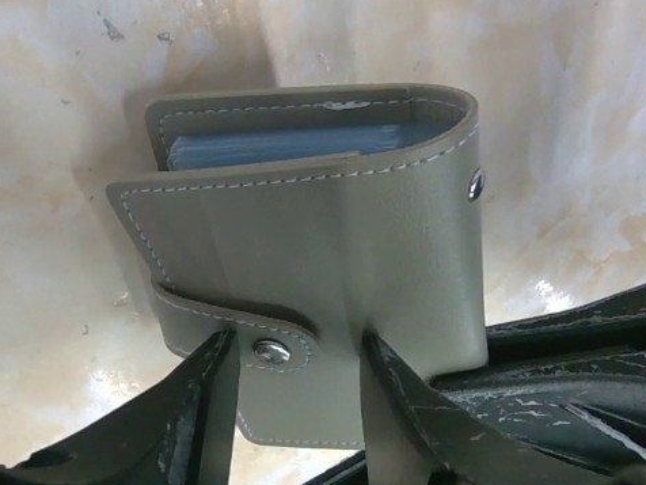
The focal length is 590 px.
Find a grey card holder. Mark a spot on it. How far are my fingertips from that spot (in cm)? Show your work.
Where the fingertips would meet: at (294, 352), depth ≈ 14.9 cm
Grey card holder: at (307, 252), depth ≈ 12.5 cm
Forward = object depth - fingertip depth = 12.5 - 14.9 = -2.4 cm
Right of the fingertips ≈ 0.3 cm
Down from the fingertips ≈ -2.4 cm
Straight-line distance = √(forward² + right² + down²) = √((-2.4)² + 0.3² + (-2.4)²) = 3.4 cm
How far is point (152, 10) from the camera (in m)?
0.13
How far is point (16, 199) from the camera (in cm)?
13.1
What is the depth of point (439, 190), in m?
0.11
